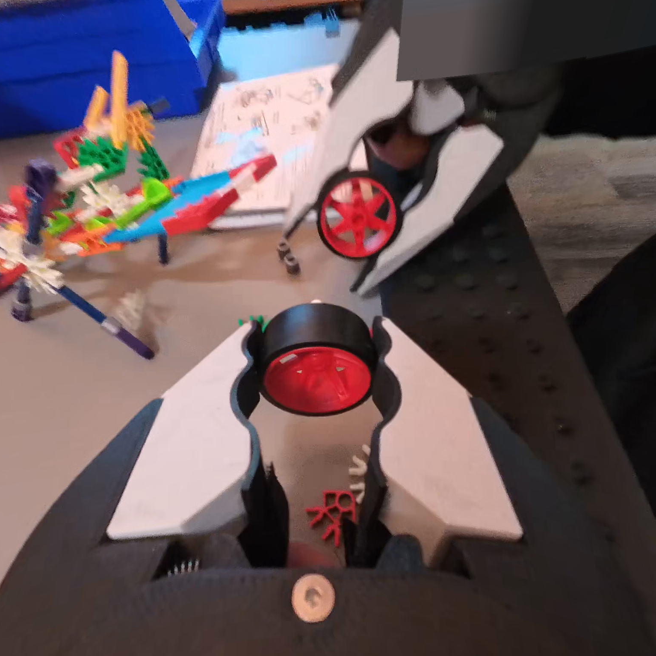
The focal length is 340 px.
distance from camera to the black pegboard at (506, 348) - 7.1 inches
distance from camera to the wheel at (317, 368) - 4.6 inches
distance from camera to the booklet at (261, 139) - 12.8 inches
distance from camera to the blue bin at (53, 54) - 13.4 inches
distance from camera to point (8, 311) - 9.7 inches
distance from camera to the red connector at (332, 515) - 6.1 inches
